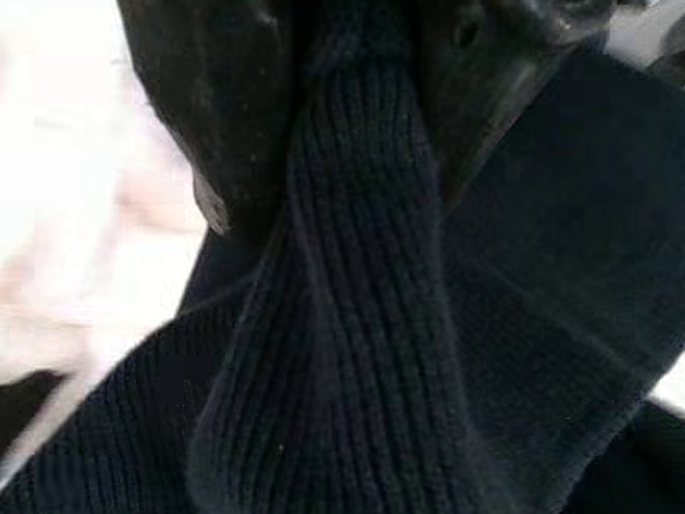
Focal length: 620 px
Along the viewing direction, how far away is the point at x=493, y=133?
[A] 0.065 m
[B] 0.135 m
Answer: A
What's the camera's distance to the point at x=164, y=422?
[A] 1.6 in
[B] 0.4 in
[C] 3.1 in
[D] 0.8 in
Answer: C
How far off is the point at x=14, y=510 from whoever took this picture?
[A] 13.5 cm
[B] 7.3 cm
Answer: B
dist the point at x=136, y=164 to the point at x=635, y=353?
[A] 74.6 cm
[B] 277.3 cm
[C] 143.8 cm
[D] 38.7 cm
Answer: A
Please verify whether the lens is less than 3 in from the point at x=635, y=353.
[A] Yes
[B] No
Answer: B
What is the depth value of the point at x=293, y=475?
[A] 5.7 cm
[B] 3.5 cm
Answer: A
